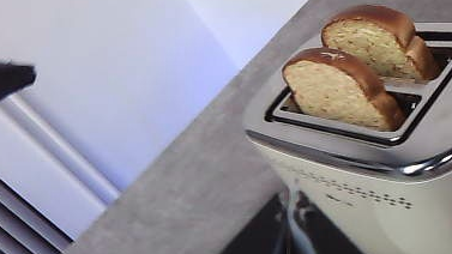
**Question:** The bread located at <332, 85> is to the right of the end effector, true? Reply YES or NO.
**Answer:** YES.

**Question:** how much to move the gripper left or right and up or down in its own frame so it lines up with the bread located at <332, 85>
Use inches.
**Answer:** Right 1.3 in; down 2.9 in.

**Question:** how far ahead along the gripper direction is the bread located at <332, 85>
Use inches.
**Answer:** Approx. 12.1 in.

